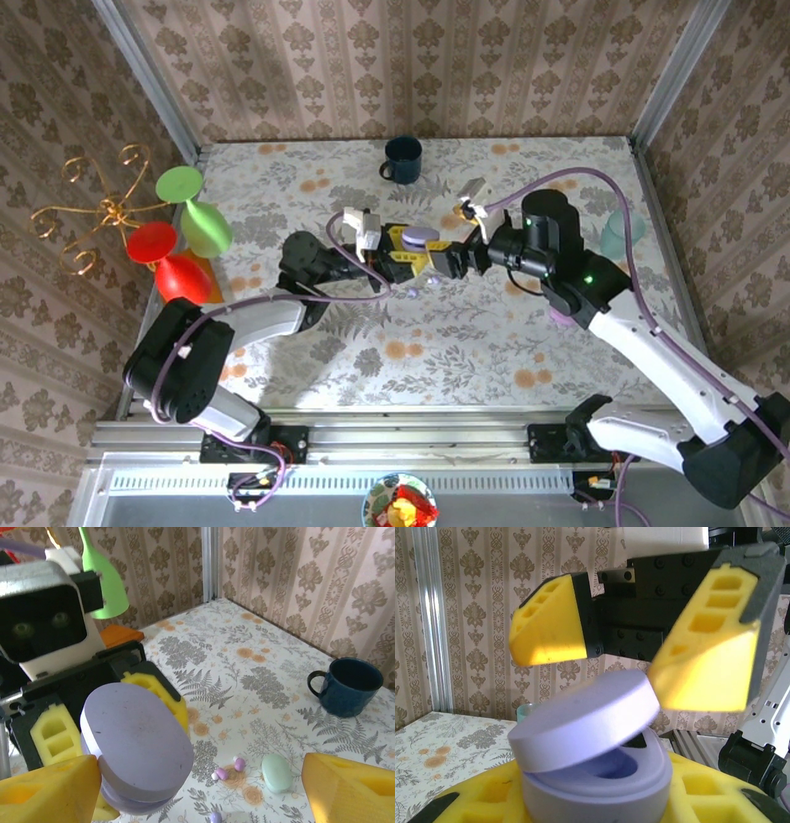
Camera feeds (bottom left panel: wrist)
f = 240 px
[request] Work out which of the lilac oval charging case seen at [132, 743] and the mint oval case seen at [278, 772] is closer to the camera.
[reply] The lilac oval charging case.
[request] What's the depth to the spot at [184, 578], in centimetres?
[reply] 81.6 centimetres.
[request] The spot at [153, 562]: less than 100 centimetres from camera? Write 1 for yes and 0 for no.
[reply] 1
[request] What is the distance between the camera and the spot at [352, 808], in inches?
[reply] 2.6 inches.
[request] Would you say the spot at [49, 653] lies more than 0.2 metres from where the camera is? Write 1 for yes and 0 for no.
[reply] 0
